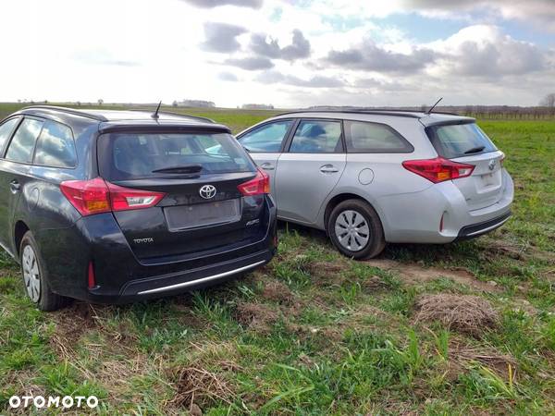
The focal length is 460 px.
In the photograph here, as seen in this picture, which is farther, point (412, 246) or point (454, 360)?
point (412, 246)

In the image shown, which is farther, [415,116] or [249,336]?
[415,116]

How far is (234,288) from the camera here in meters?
4.07

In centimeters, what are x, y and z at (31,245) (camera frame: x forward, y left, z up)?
(355, 190, -29)

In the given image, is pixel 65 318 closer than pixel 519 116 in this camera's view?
Yes

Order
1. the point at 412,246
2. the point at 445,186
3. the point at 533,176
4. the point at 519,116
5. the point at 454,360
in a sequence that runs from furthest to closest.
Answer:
the point at 519,116 > the point at 533,176 > the point at 412,246 > the point at 445,186 > the point at 454,360

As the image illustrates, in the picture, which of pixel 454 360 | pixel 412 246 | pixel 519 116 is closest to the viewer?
pixel 454 360

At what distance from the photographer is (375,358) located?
298 cm

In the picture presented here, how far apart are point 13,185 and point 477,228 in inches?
172

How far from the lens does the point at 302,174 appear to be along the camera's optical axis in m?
5.50

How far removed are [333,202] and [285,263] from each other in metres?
1.03

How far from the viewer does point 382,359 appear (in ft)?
9.70

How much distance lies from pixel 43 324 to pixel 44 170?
1.16m

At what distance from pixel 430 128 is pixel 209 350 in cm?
317

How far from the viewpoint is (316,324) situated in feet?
11.4

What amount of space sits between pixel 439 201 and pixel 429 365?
1936 millimetres

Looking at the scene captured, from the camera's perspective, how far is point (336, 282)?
170 inches

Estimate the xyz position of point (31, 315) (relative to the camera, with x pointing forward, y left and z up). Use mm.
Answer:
(3506, 1879, -825)

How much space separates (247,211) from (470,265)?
8.61 feet

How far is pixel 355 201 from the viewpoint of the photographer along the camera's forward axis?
504 cm

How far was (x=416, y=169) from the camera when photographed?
14.9 ft

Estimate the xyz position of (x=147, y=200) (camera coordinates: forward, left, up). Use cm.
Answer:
(311, 88, 5)

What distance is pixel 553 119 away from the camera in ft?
223
